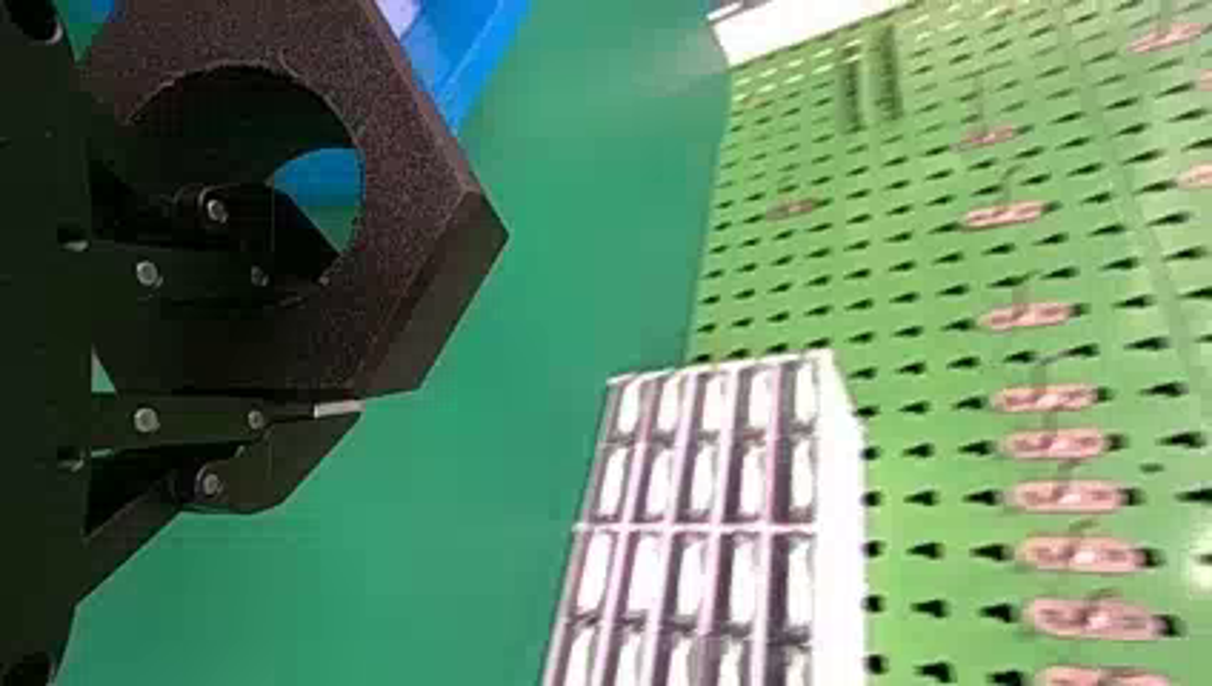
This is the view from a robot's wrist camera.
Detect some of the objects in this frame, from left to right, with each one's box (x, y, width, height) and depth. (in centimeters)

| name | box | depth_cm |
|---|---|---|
| green perforated board | [689, 0, 523, 686] | 77.6 |
| pink oval part | [766, 200, 49, 20] | 89.5 |
| pink oval part | [960, 126, 55, 23] | 79.2 |
| pink oval part | [966, 200, 77, 29] | 70.4 |
| pink oval part | [980, 303, 92, 29] | 64.1 |
| pink oval part | [992, 383, 106, 31] | 57.1 |
| pink oval part | [1003, 429, 106, 31] | 54.4 |
| pink oval part | [1009, 480, 114, 34] | 53.4 |
| pink oval part | [1018, 537, 125, 38] | 48.9 |
| pink oval part | [1026, 597, 137, 46] | 46.1 |
| pink oval part | [1129, 23, 74, 28] | 74.8 |

